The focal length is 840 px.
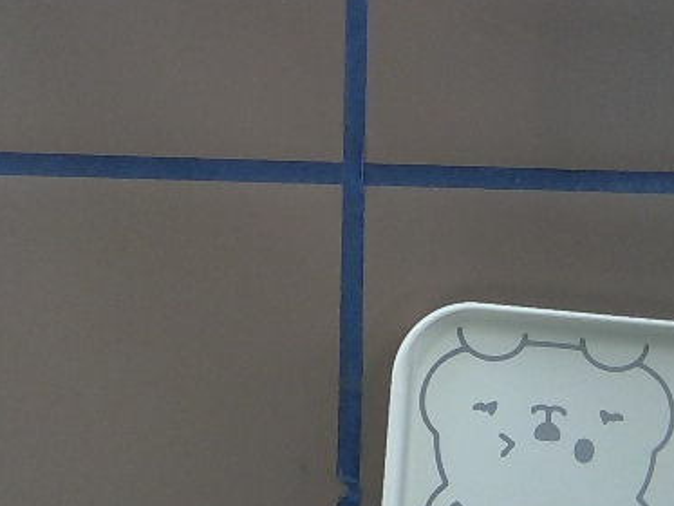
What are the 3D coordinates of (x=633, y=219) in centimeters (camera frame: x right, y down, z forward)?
(13.4, -1.5, 38.5)

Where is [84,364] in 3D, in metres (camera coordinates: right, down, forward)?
(-0.109, 0.048, 0.360)

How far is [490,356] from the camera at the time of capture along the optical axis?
0.374 m

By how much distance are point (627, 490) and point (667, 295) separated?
0.088 m

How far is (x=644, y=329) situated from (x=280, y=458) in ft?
0.555

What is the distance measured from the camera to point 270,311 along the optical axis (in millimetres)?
368

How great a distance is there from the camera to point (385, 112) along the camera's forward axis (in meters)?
0.376

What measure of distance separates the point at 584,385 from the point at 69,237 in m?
0.235

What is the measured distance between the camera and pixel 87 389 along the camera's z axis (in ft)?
1.182

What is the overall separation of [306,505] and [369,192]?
0.138m

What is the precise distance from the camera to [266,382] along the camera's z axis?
1.204 ft

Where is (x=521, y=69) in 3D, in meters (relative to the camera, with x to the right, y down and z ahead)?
(0.084, -0.084, 0.382)

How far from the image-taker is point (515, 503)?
1.222 feet

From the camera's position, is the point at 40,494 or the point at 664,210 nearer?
the point at 40,494

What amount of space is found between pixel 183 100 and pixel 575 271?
191mm

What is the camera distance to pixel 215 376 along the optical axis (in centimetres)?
36.5

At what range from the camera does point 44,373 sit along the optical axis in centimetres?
35.9

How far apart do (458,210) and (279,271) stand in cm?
8.5

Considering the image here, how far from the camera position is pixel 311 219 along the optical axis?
372mm
